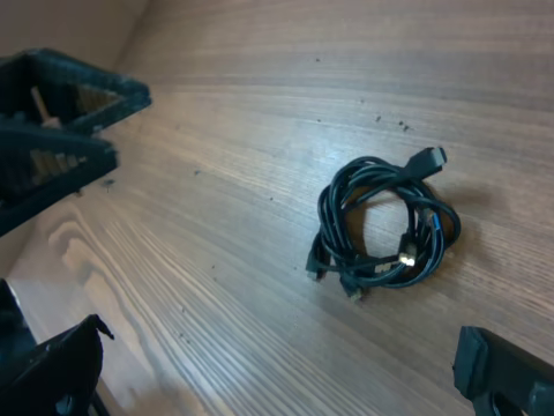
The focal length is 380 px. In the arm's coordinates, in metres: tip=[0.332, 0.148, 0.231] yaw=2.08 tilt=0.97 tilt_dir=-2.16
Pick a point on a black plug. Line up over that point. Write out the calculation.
Black plug: pixel (425, 163)
Where the gripper would land: (460, 358)
Error right in the image ≈ 0.006 m (measured in the arm's xy plane; from this camera angle, the point appears left of the landing spot)
Error up in the image ≈ 0.140 m
Image right, in the arm's axes = (cos(yaw), sin(yaw)) = (cos(2.08), sin(2.08)) = (-0.487, 0.873)
Image up, in the arm's axes = (-sin(yaw), cos(yaw)) = (-0.873, -0.487)
Move = error right × image right + error up × image up = 0.006 × (-0.487, 0.873) + 0.140 × (-0.873, -0.487) = (-0.125, -0.063) m
Target = tip + move = (0.332, 0.148) + (-0.125, -0.063) = (0.207, 0.085) m
Distance to move = √((-0.125)² + (-0.063)²) = 0.140 m
Already lined up (within 0.02 m)? 0.140 ≥ 0.02, so no
